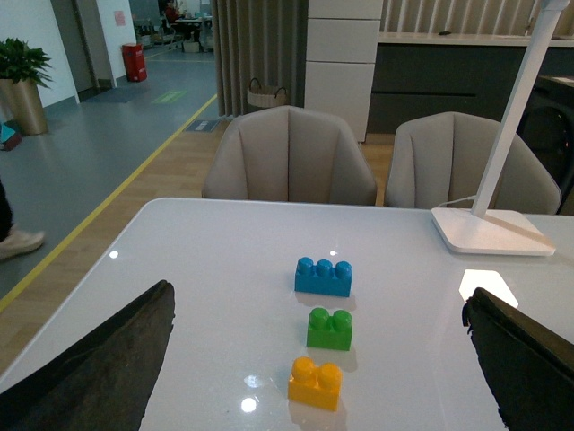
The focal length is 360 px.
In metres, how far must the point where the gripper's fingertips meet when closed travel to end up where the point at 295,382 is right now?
0.368

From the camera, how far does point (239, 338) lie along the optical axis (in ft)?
1.766

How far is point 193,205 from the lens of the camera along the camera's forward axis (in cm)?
90.3

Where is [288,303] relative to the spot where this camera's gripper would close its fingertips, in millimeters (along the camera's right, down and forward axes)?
(-5, 118, 503)

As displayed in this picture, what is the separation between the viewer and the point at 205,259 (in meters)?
0.710

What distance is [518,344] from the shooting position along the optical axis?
0.079 metres

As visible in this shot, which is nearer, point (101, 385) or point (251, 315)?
point (101, 385)

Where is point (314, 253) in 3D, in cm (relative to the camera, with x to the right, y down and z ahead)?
(5.7, 6.8, 72.6)

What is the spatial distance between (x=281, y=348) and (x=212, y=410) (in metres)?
0.127

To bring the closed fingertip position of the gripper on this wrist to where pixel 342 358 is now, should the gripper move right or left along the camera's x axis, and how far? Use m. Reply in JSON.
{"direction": "right", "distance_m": 0.071}

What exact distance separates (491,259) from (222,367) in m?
0.569

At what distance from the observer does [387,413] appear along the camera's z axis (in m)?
0.439

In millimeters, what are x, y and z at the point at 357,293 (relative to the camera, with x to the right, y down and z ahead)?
(125, 127, 626)

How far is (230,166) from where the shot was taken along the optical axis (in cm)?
97.5

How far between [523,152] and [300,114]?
60.3 cm

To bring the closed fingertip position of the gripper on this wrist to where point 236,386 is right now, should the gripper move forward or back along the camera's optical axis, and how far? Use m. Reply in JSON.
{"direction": "forward", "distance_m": 0.365}

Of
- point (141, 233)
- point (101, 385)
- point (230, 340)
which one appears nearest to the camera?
point (101, 385)

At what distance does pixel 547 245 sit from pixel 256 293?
61.2cm

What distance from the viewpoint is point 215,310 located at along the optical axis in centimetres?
59.0

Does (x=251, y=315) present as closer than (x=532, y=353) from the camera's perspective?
No

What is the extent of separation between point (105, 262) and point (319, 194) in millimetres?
581

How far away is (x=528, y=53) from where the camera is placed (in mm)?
648

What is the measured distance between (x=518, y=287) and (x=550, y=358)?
2.299 ft

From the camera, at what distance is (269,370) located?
48.9cm

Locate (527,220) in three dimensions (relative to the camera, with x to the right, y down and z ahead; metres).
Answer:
(0.557, 0.000, 0.817)

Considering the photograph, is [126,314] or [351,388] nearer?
[126,314]

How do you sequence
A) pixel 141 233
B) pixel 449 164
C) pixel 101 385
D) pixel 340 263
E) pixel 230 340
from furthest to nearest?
pixel 449 164 > pixel 141 233 > pixel 340 263 > pixel 230 340 > pixel 101 385
